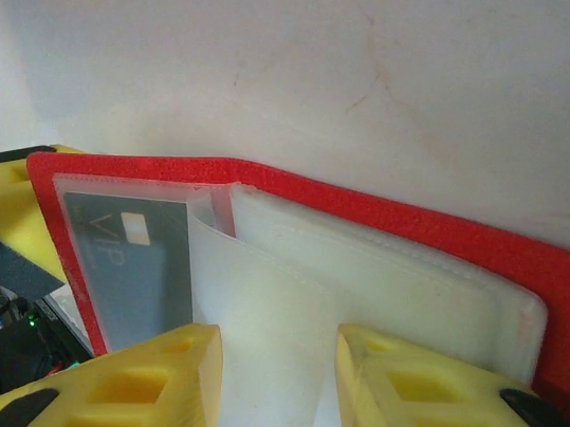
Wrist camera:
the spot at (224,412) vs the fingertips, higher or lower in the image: Lower.
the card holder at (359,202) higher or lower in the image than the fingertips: Higher.
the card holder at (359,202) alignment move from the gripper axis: Right 1.7 cm, then up 3.1 cm.
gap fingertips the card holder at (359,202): 3.7 cm.
